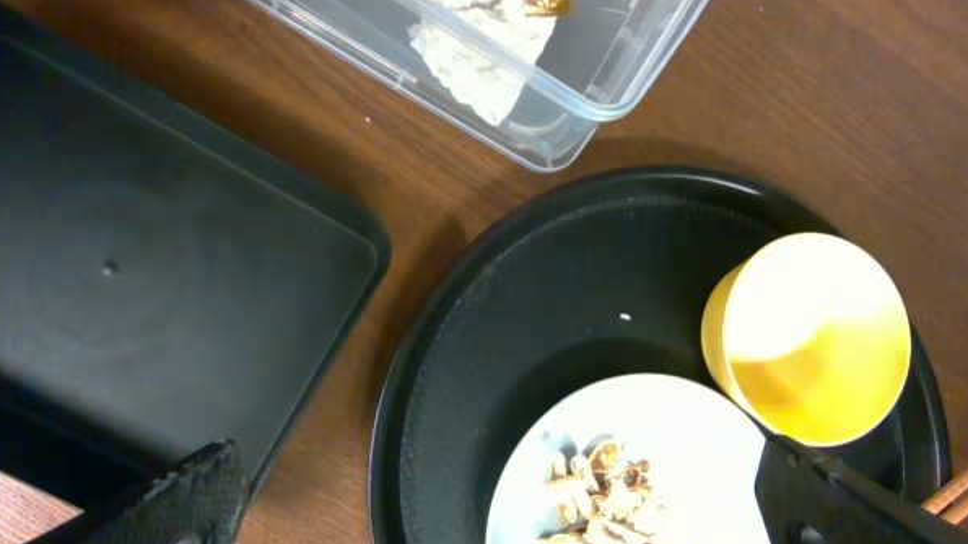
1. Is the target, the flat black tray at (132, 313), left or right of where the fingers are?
left
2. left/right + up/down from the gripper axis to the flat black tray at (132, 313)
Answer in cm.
left by 20.4, then down by 7.0
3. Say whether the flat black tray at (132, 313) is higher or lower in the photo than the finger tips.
higher
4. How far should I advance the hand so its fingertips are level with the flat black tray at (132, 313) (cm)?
17.8
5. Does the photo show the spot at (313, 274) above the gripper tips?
yes
